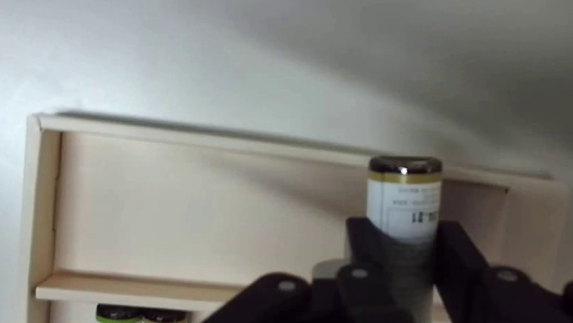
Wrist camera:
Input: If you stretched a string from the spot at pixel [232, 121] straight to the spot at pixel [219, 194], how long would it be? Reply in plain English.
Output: The distance of the spot at pixel [232, 121] from the spot at pixel [219, 194] is about 4.1 cm.
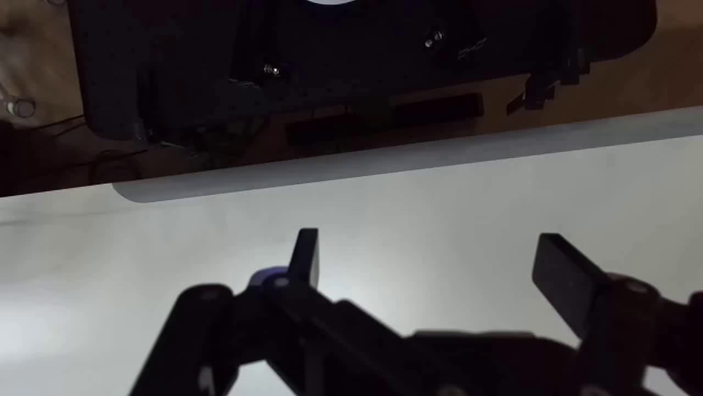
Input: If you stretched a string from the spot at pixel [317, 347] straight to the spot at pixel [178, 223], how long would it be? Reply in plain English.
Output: The distance of the spot at pixel [317, 347] from the spot at pixel [178, 223] is about 53.8 cm.
